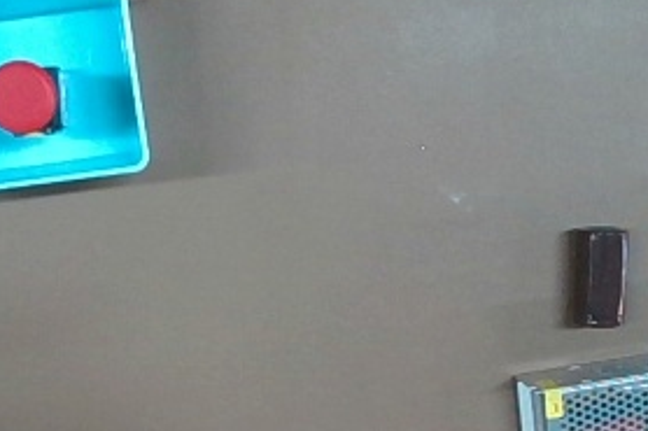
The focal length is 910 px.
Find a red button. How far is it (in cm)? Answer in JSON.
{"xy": [22, 94], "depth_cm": 47.7}
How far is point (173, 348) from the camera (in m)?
0.582
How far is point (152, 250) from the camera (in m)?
0.571
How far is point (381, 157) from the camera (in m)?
0.565
